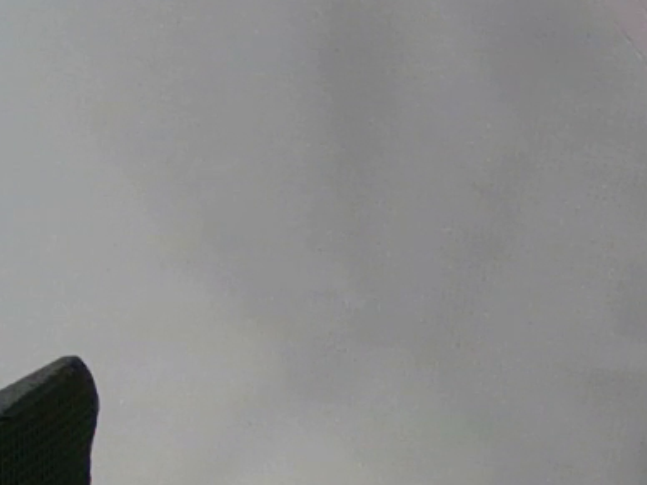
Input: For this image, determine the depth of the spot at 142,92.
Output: around 26.1 centimetres
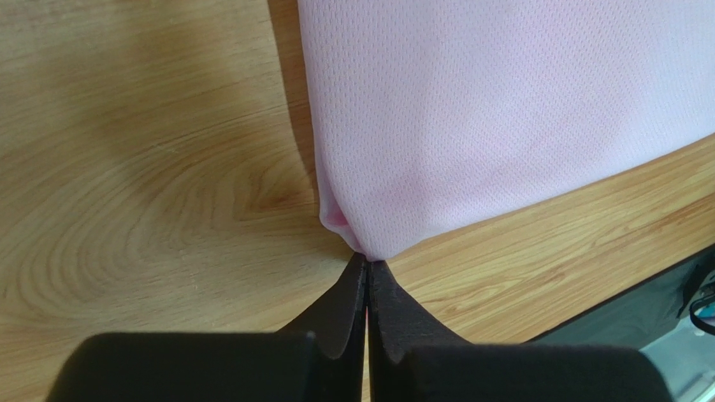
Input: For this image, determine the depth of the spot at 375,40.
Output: around 10.3 centimetres
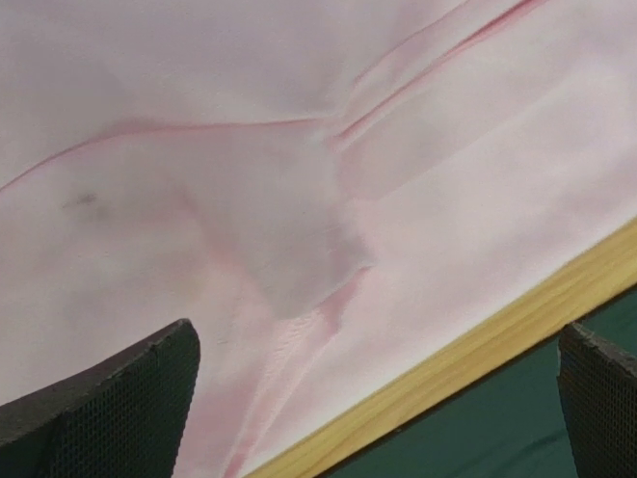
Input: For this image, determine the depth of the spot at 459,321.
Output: around 27.2 centimetres
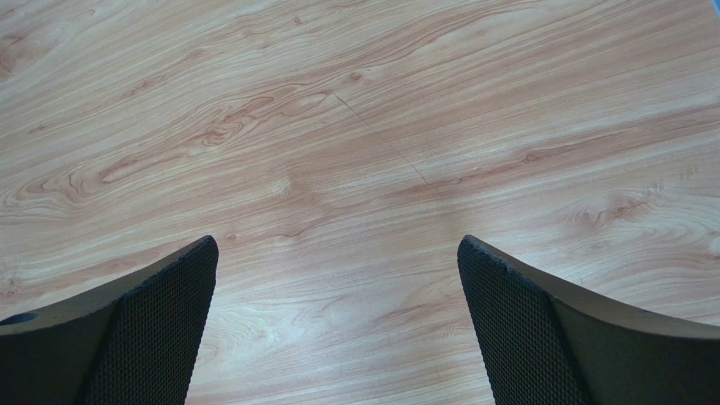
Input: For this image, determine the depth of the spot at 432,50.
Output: around 33.9 centimetres
